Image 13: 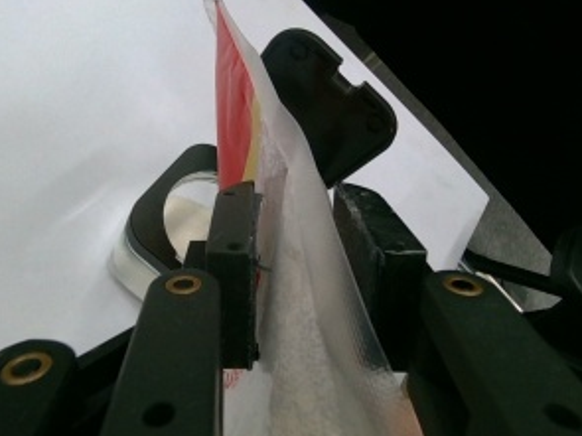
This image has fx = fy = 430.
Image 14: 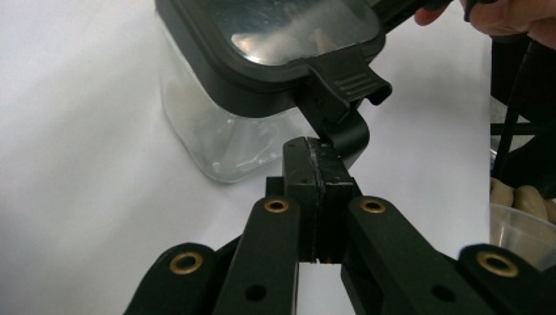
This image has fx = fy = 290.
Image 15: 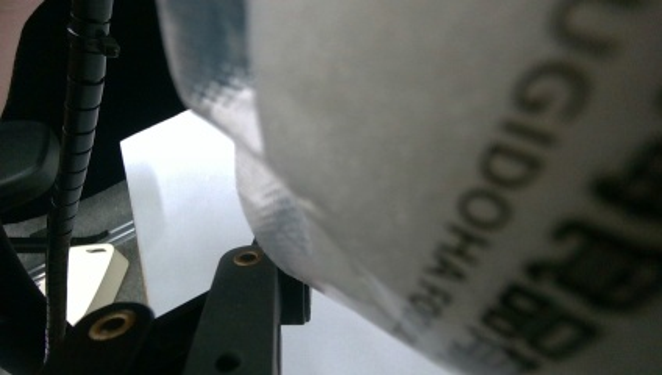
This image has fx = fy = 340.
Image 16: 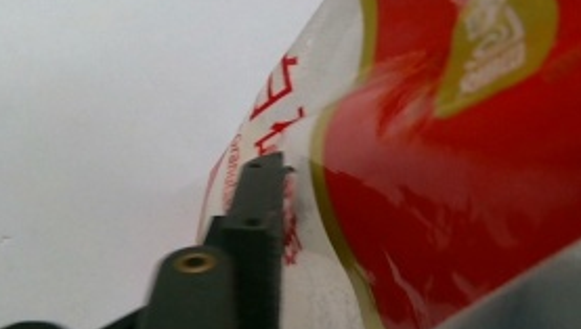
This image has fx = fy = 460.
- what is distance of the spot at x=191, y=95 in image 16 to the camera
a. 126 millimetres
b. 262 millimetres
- b. 262 millimetres
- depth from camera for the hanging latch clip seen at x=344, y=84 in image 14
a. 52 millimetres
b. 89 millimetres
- b. 89 millimetres
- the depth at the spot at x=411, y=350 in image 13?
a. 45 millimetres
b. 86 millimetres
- b. 86 millimetres
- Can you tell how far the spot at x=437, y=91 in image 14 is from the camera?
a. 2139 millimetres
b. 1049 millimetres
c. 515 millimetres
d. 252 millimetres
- d. 252 millimetres
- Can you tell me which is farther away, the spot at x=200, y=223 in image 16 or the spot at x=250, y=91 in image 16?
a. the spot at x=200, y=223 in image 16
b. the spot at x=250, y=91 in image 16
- b. the spot at x=250, y=91 in image 16
